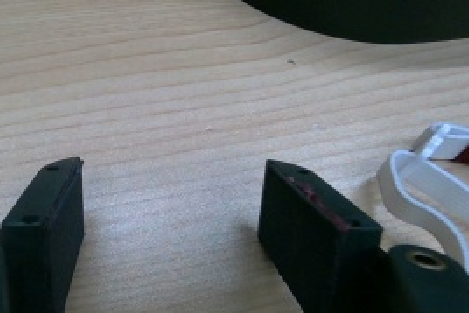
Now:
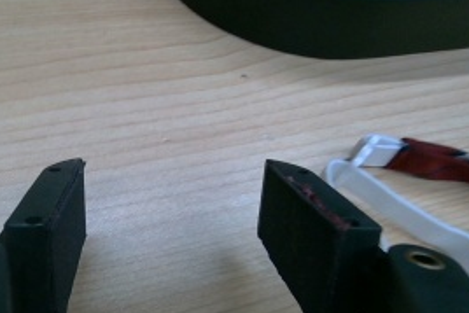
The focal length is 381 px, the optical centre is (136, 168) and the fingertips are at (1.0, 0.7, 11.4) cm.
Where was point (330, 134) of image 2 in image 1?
[389, 123]
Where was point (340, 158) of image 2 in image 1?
[403, 149]
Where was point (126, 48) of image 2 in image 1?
[165, 32]
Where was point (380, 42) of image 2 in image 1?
[445, 23]
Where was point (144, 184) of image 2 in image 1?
[186, 175]
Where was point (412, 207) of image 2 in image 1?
out of view
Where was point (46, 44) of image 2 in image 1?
[80, 30]
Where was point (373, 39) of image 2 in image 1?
[437, 20]
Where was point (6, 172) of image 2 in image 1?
[39, 161]
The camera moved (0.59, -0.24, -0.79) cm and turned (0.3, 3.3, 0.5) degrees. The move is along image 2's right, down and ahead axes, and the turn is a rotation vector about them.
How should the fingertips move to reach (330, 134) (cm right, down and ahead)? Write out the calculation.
In image 1: (389, 123)
Lens distortion: small
Corrected for the turn = (389, 123) rotated by (-0.3, -3.3, -0.5) degrees = (358, 125)
Shift in x = 358 − 330 = 28 px
Pixels from centre = 358 − 136 = 222 px
Depth = (focal length × move right − pixels from centre × move ahead) / shift = (381 × 0.59 − 222 × (-0.79)) / 28 = (224.79 − (-175.38)) / 28 = 400.17 / 28 = 14.3 cm
Right of the camera = (x − centre x) × depth / focal length = (330 − 136) × 14.3 / 381 = 7.3 cm
Down from the camera = (y − centre y) × depth / focal length = (134 − 168) × 14.3 / 381 = -1.3 cm
Offset = (right, down, depth) − fingertips = (7.3, -1.3, 14.3) − (1.0, 0.7, 11.4) = (6.3, -2.0, 2.9) cm
Between the fingers? no
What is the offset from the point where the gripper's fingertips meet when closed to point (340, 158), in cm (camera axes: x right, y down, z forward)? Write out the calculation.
In image 1: (403, 149)
Lens distortion: small
Corrected for the turn = (403, 149) rotated by (-0.3, -3.3, -0.5) degrees = (371, 150)
Shift in x = 371 − 340 = 31 px
Pixels from centre = 371 − 136 = 235 px
Depth = (focal length × move right − pixels from centre × move ahead) / shift = (381 × 0.59 − 235 × (-0.79)) / 31 = (224.79 − (-185.65)) / 31 = 410.44 / 31 = 13.2 cm
Right of the camera = (x − centre x) × depth / focal length = (340 − 136) × 13.2 / 381 = 7.1 cm
Down from the camera = (y − centre y) × depth / focal length = (158 − 168) × 13.2 / 381 = -0.3 cm
Offset = (right, down, depth) − fingertips = (7.1, -0.3, 13.2) − (1.0, 0.7, 11.4) = (6.1, -1.0, 1.8) cm
Between the fingers? no
